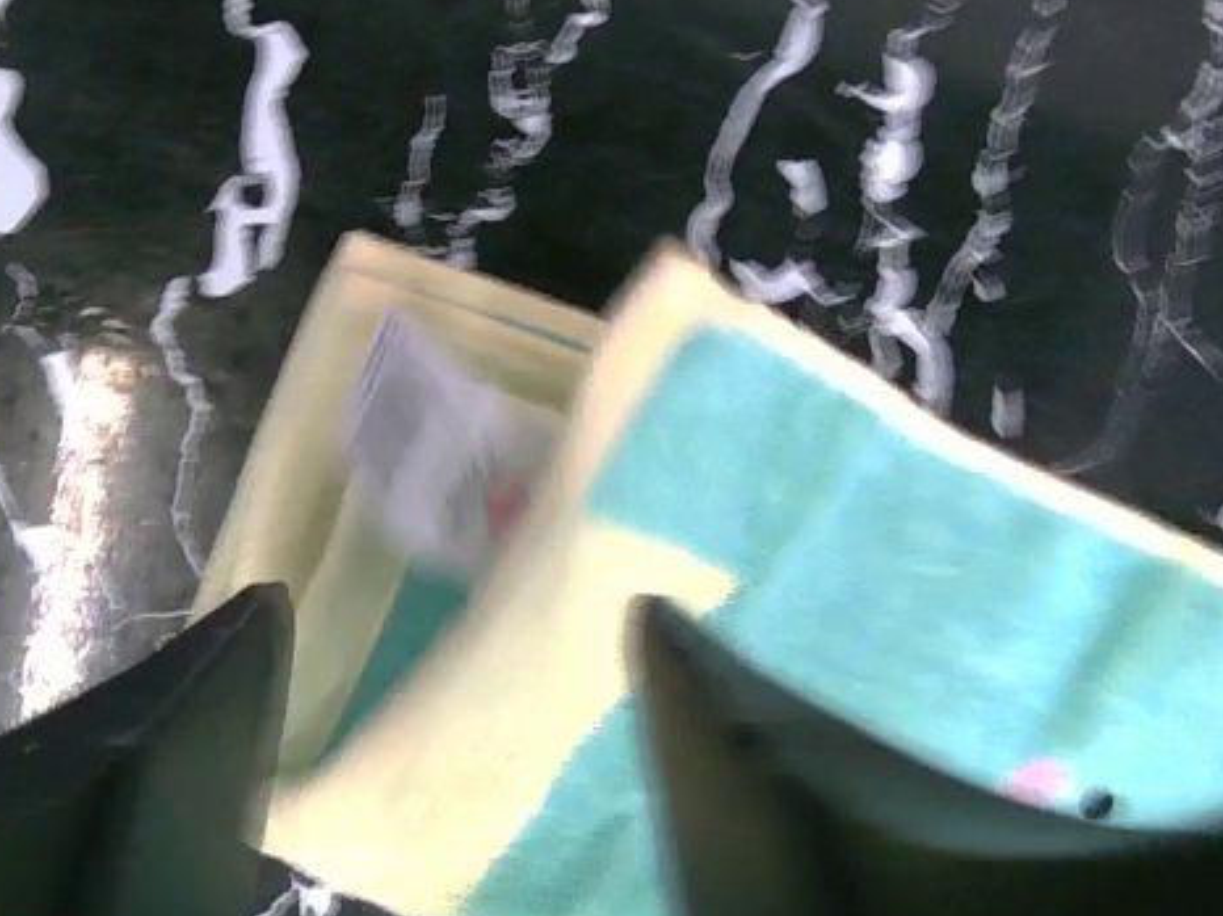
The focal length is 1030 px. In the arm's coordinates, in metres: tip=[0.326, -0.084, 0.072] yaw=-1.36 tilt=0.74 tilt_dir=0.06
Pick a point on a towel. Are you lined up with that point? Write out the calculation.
Towel: at (1001, 620)
Spot straight below the gripper: (426, 558)
Error right in the image ≈ 0.121 m
Error up in the image ≈ -0.015 m
Image right, in the arm's axes = (cos(yaw), sin(yaw)) = (cos(-1.36), sin(-1.36)) = (0.209, -0.978)
Image up, in the arm's axes = (-sin(yaw), cos(yaw)) = (0.978, 0.209)
Move = error right × image right + error up × image up = 0.121 × (0.209, -0.978) + (-0.015) × (0.978, 0.209) = (0.011, -0.121) m
Target = tip + move = (0.326, -0.084) + (0.011, -0.121) = (0.337, -0.205) m
Distance to move = √(0.011² + (-0.121)²) = 0.121 m
Lined up (within 0.02 m)? 0.121 ≥ 0.02, so no
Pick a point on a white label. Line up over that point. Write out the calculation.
White label: at (447, 450)
Spot straight below the gripper: (426, 558)
Error right in the image ≈ 0.002 m
Error up in the image ≈ 0.021 m
Image right, in the arm's axes = (cos(yaw), sin(yaw)) = (cos(-1.36), sin(-1.36)) = (0.209, -0.978)
Image up, in the arm's axes = (-sin(yaw), cos(yaw)) = (0.978, 0.209)
Move = error right × image right + error up × image up = 0.002 × (0.209, -0.978) + 0.021 × (0.978, 0.209) = (0.021, 0.002) m
Target = tip + move = (0.326, -0.084) + (0.021, 0.002) = (0.347, -0.082) m
Distance to move = √(0.021² + 0.002²) = 0.021 m
Lined up to begin with (within 0.02 m)? 0.021 ≥ 0.02, so no
